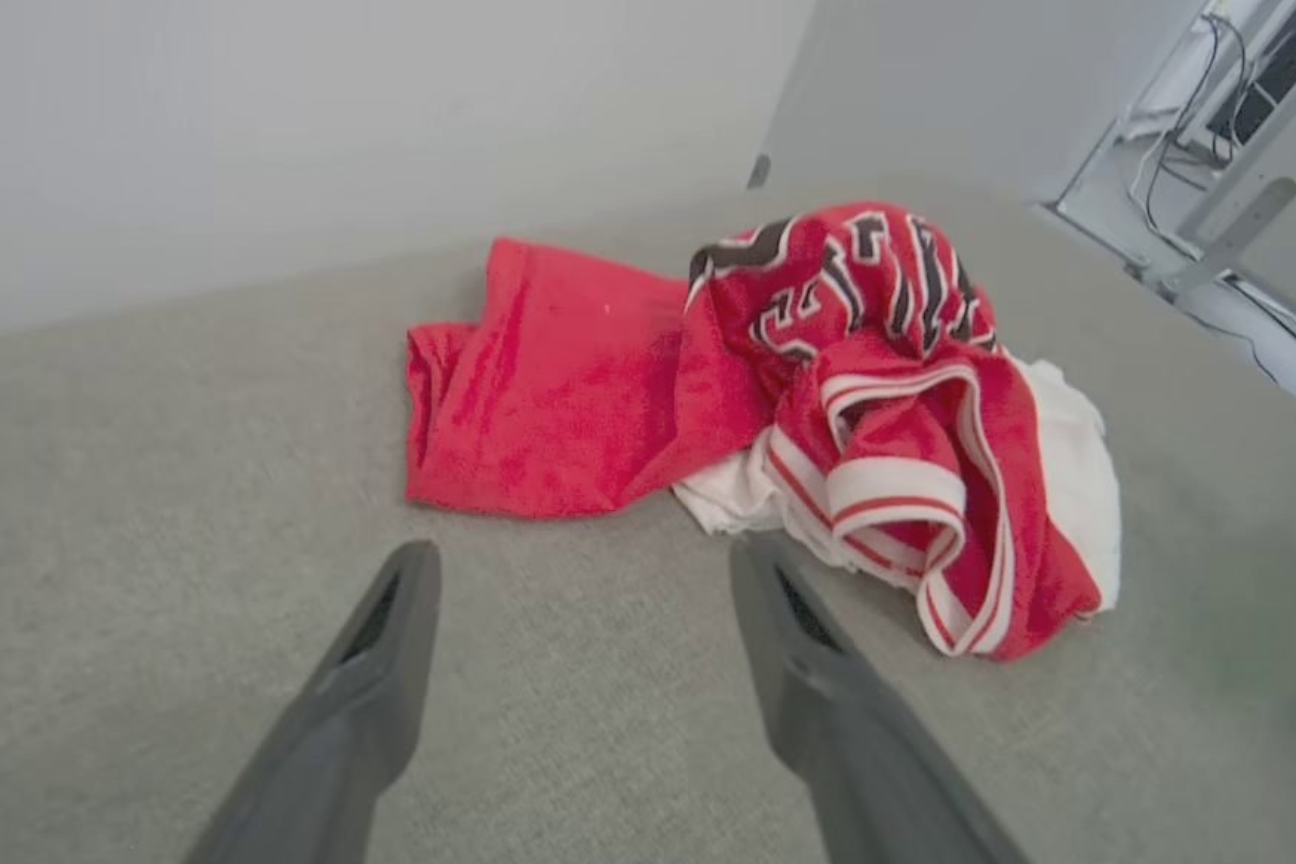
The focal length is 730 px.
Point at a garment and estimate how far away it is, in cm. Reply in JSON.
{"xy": [801, 384], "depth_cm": 28.0}
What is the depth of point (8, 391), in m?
0.287
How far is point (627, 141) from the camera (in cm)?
58.5
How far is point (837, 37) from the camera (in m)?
0.658
